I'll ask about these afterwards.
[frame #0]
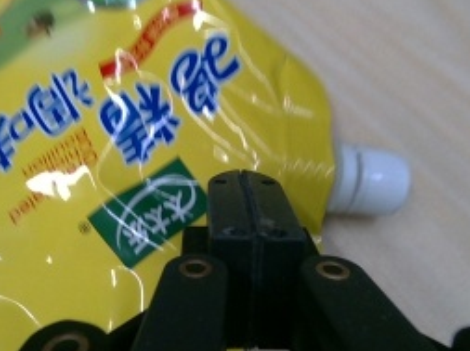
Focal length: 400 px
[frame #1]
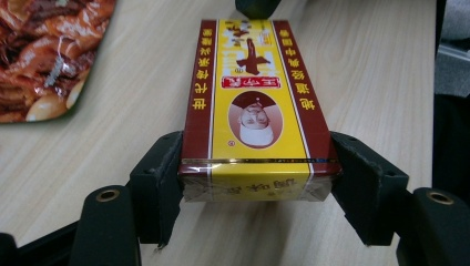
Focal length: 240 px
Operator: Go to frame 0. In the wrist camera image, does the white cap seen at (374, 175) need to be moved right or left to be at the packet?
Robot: left
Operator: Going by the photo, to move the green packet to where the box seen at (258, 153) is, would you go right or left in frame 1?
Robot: right
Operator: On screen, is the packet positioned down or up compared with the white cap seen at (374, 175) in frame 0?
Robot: up
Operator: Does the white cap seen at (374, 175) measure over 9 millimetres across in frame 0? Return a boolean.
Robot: True
